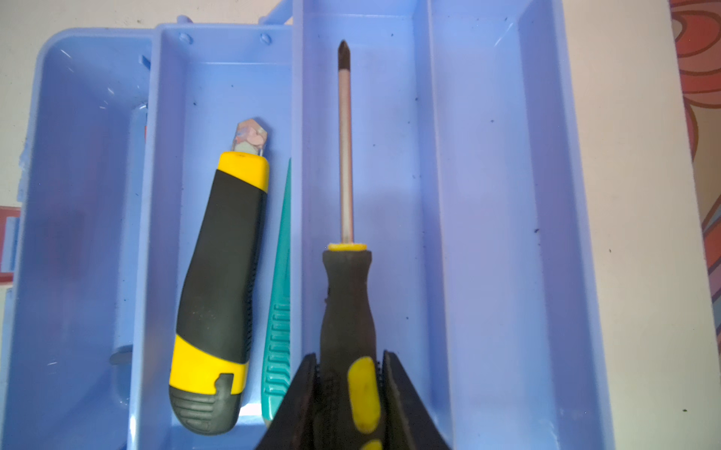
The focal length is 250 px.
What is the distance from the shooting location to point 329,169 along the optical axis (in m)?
0.124

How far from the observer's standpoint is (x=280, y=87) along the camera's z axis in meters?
0.167

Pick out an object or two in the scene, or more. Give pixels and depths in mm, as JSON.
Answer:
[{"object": "yellow-black utility knife", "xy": [222, 291], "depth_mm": 136}, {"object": "teal knife", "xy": [278, 351], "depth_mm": 139}, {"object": "black-yellow screwdriver", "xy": [346, 156], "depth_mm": 96}]

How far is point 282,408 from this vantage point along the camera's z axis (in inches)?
2.66

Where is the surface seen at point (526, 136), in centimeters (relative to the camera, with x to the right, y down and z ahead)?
(9.5, -4.3, 13.2)

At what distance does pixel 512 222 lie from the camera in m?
0.127

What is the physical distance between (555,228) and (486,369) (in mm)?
70

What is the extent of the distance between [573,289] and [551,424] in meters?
0.061

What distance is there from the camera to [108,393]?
0.205 metres

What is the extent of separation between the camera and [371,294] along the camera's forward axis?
121 mm

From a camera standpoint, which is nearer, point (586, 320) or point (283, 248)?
point (586, 320)

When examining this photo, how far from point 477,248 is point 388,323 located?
5.6cm

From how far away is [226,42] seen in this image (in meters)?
0.153

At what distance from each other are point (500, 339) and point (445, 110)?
0.110 m

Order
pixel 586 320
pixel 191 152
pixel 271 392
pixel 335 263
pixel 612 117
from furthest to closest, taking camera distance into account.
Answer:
pixel 612 117
pixel 191 152
pixel 271 392
pixel 586 320
pixel 335 263

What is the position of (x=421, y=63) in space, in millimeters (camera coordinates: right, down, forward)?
(38, -76, 128)

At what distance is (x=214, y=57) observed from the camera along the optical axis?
161 millimetres

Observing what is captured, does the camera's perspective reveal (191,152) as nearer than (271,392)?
No
